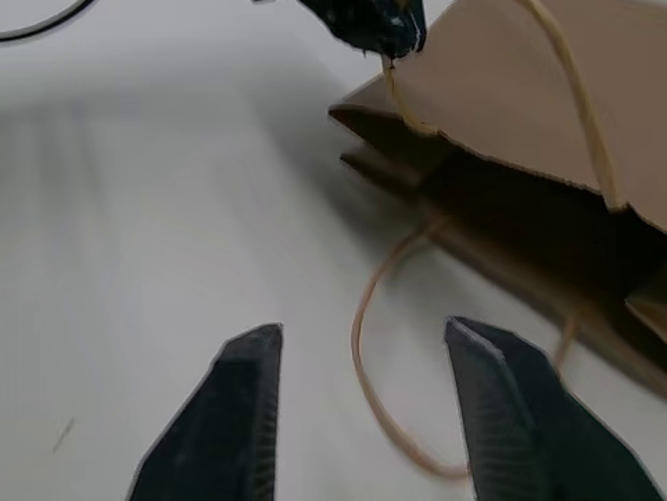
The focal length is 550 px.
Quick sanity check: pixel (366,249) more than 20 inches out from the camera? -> No
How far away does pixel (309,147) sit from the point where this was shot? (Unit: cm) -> About 29.6 centimetres.
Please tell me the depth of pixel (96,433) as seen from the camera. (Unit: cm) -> Roughly 18.3 centimetres from the viewpoint.
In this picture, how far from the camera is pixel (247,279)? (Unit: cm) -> It's about 23.5 centimetres away.
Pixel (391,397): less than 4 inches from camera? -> No
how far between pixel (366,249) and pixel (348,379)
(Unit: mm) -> 70 millimetres or so.
